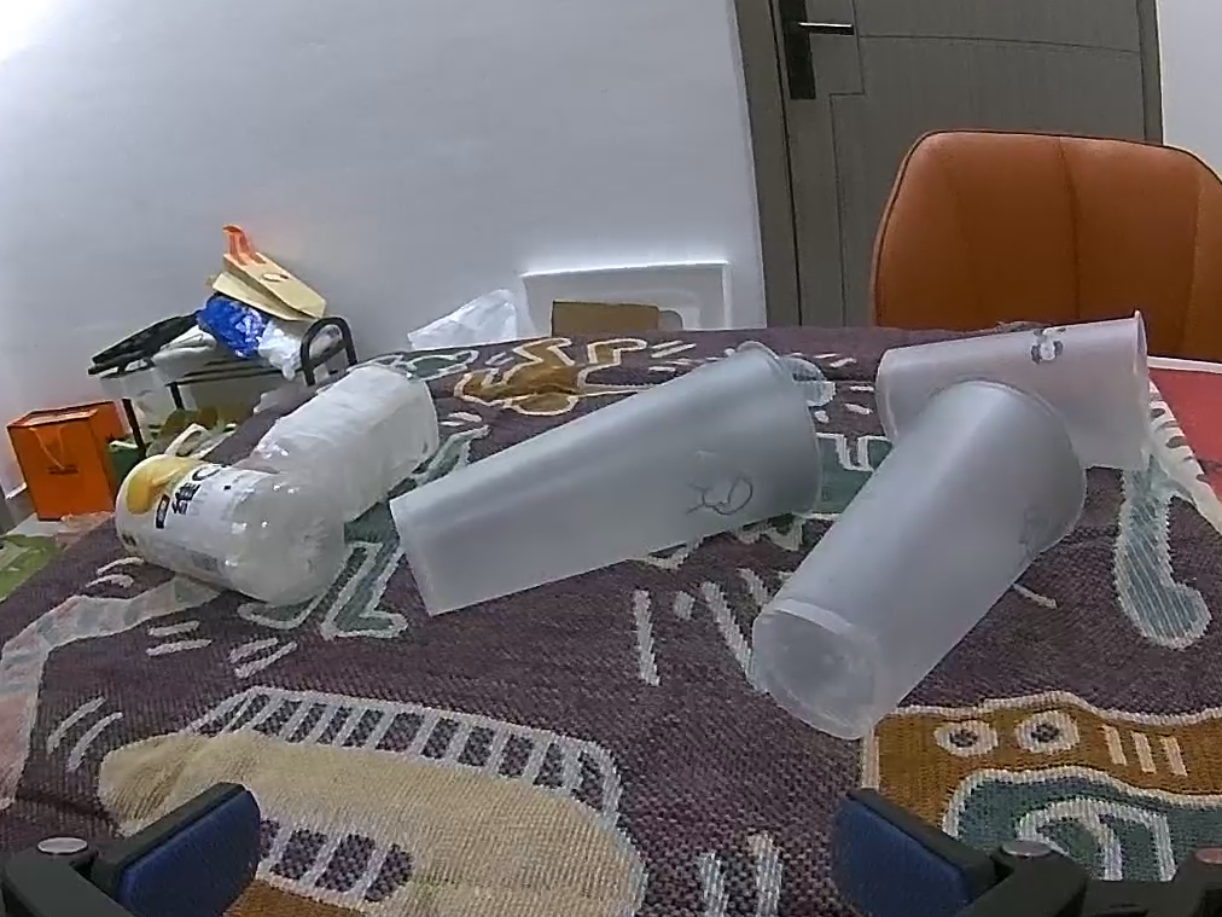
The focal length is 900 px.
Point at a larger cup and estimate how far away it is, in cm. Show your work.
Pixel: (709, 452)
Edges: (399, 535), (813, 417)
Apparent size = √((813 − 399)² + (535 − 417)²) = 430 px
Physical size ≈ 18.6 cm
Depth = focal length × physical size ÷ apparent size = 900 × 18.6 ÷ 430 = 38.9 cm
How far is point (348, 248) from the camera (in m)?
2.019
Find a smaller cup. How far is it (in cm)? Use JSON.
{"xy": [1092, 370], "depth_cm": 37.4}
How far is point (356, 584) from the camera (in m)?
0.436
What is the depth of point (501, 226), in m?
1.895
